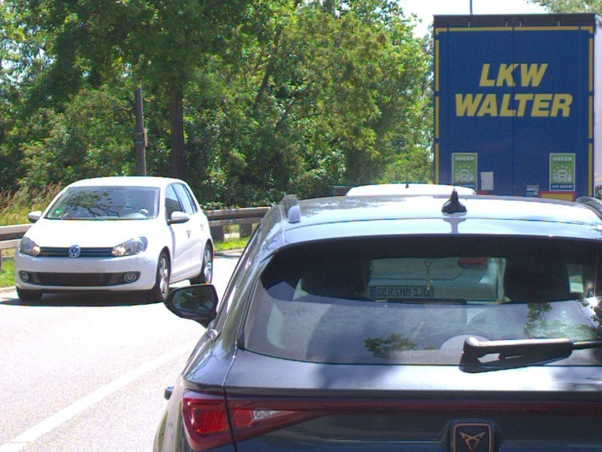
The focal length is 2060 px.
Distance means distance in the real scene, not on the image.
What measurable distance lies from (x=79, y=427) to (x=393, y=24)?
49.0 meters

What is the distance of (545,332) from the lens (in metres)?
5.34

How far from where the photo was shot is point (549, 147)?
32374mm

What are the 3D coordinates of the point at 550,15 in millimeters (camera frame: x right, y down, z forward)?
(3914, -3277, 32373)

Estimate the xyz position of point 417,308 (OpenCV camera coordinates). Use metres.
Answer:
(0.30, 0.21, 5.25)

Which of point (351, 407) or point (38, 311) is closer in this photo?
point (351, 407)

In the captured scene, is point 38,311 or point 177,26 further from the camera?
point 177,26

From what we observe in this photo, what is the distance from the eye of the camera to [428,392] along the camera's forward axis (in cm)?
509

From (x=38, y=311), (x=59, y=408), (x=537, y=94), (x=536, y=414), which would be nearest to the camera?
(x=536, y=414)

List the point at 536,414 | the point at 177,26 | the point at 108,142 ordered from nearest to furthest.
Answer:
the point at 536,414, the point at 177,26, the point at 108,142

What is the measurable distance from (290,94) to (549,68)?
2405 cm

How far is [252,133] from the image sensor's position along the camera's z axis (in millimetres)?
53710

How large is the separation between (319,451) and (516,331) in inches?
23.0

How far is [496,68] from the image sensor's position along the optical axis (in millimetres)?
32538

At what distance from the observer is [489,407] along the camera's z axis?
501cm

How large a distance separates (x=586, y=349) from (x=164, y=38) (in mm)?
34249

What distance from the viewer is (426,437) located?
5.08 metres

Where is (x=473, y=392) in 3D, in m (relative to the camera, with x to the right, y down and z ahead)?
(0.43, 0.41, 5.12)

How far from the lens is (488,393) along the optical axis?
5132mm

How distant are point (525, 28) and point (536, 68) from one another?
644 mm

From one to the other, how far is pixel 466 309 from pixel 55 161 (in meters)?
49.9

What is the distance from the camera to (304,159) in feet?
187

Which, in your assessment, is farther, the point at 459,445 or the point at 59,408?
the point at 59,408
